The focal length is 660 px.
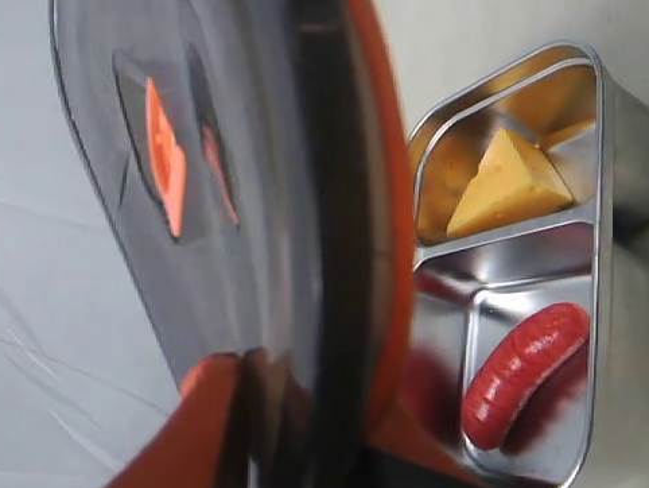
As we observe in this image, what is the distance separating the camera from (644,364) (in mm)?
287

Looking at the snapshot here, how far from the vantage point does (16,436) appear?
625mm

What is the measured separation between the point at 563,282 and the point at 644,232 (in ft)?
0.16

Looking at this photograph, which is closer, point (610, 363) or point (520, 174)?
point (610, 363)

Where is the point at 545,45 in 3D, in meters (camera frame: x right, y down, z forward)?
(0.113, -0.102, 0.349)

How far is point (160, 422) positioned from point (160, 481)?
2.230 feet

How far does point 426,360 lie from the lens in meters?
0.39

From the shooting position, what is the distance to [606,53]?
39.0 cm

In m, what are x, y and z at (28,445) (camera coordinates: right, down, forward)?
(-0.285, 0.194, 0.631)

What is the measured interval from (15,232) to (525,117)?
0.49 m

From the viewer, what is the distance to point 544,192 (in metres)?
0.36

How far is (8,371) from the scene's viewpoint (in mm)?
626

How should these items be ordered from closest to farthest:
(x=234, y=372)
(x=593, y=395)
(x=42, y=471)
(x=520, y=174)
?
1. (x=234, y=372)
2. (x=593, y=395)
3. (x=520, y=174)
4. (x=42, y=471)

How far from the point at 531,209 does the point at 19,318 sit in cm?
49.8

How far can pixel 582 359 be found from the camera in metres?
0.33

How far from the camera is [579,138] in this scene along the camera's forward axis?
0.39m

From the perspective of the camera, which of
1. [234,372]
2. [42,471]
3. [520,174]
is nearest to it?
[234,372]

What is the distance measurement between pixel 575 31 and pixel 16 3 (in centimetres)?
55.3

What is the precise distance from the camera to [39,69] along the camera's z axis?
0.68 meters

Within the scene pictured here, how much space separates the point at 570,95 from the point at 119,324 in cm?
51.2

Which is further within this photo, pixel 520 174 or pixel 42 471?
pixel 42 471

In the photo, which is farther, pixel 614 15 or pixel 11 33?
pixel 11 33

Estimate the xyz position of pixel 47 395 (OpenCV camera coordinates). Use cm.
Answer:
(-27.4, 15.0, 64.8)
